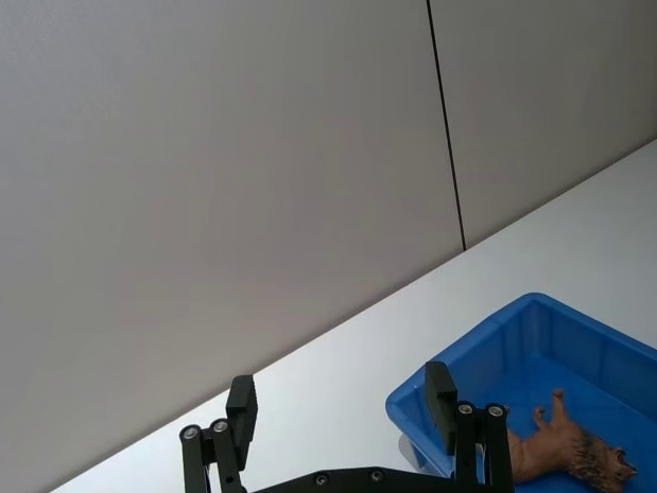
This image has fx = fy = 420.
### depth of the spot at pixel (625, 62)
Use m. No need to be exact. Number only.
0.58

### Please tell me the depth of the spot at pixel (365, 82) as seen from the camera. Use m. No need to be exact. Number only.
0.42

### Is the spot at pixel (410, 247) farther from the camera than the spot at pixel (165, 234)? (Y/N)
Y

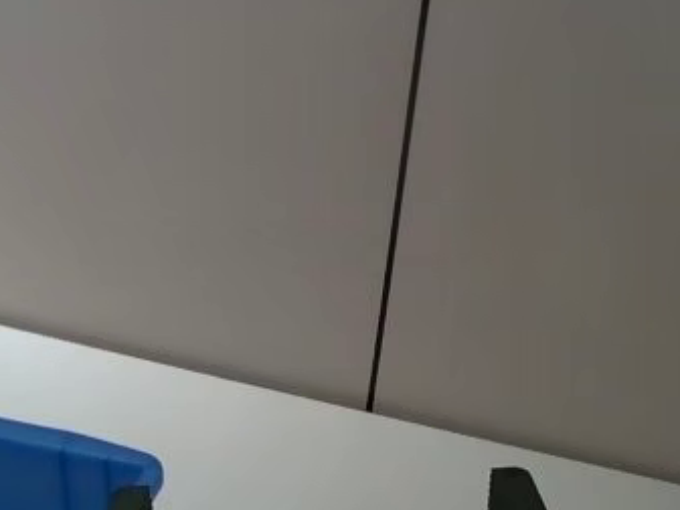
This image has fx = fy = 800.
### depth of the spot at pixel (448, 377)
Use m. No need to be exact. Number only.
0.53

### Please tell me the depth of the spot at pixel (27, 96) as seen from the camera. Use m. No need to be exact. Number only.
0.51

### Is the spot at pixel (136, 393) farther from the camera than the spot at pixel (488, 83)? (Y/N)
Y

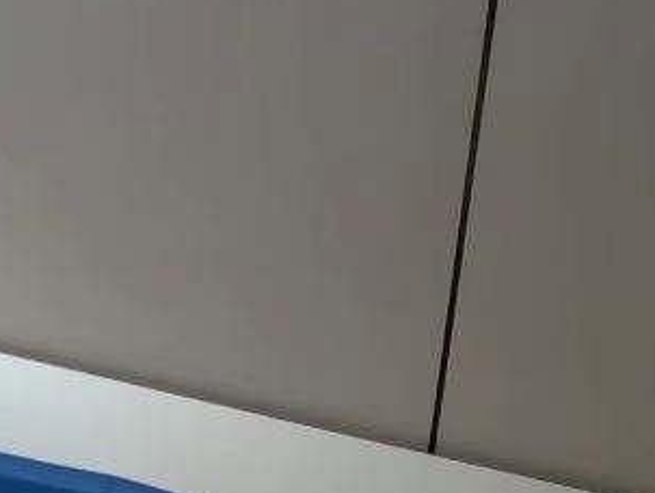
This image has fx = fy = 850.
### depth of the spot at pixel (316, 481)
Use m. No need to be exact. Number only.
0.50

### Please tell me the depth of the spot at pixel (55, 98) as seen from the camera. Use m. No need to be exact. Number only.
0.53

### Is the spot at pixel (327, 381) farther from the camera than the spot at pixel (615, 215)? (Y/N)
Y

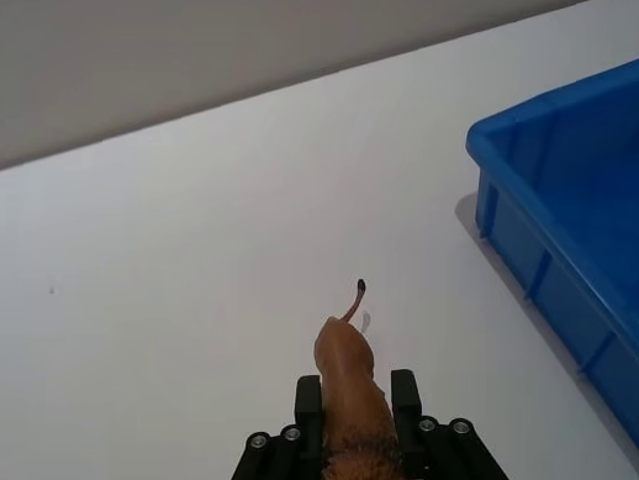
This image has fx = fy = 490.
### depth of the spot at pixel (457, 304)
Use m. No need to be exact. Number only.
0.26

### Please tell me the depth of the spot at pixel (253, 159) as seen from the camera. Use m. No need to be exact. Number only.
0.35

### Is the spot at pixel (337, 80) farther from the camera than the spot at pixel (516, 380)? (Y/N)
Y

